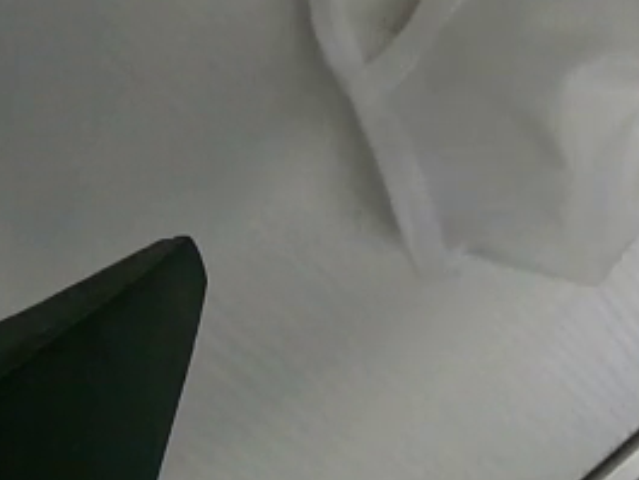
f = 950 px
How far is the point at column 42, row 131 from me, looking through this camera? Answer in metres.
Roughly 0.231m
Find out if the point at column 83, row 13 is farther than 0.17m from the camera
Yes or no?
Yes
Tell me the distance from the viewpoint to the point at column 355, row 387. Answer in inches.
Roughly 10.5in
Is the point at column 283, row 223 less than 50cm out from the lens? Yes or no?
Yes
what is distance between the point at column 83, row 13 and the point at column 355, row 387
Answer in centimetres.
Roughly 12.0cm
